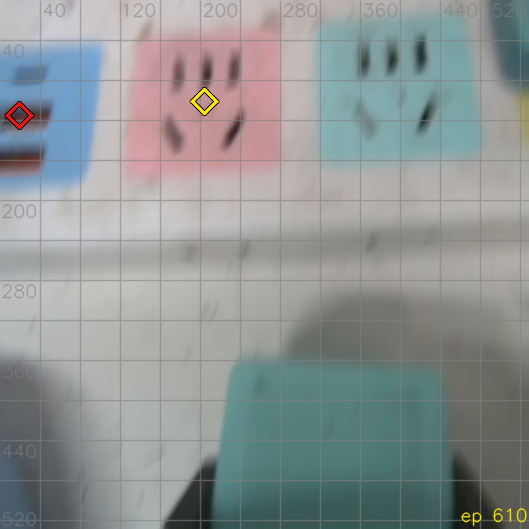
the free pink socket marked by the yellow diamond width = 0.03 meters
